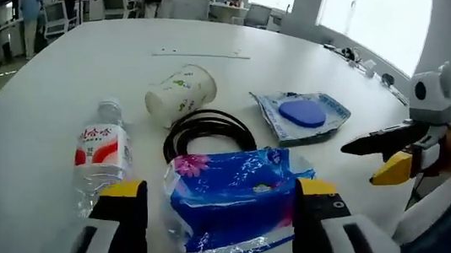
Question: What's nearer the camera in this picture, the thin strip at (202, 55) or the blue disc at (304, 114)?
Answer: The blue disc.

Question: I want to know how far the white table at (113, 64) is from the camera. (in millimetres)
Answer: 357 millimetres.

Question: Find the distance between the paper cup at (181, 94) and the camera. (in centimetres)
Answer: 21.4 centimetres.

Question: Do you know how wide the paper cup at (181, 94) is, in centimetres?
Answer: 5.4 centimetres.

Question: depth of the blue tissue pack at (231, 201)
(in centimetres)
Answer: 12.9 centimetres.

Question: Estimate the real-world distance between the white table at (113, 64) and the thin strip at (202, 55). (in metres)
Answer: 0.238 metres.

